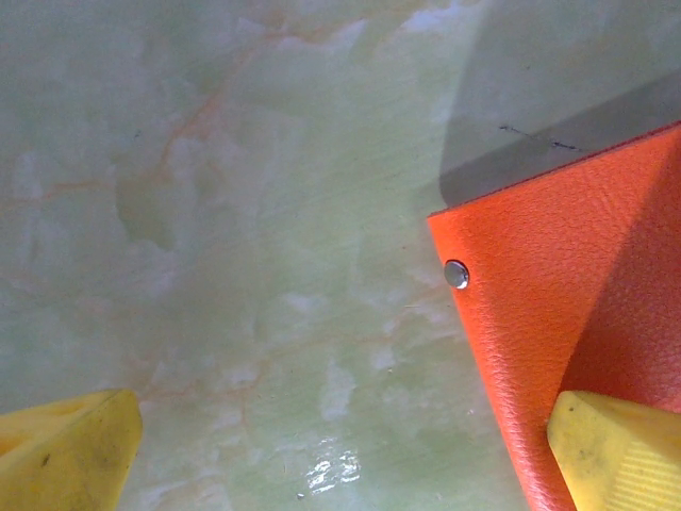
More than 240mm between the camera and the point at <140, 366>? True or false?
Answer:
False
More than 200mm between the camera and the point at <235, 91>? True or false?
Answer:
False
More than 200mm between the camera and the point at <243, 69>? True or false?
Answer:
False
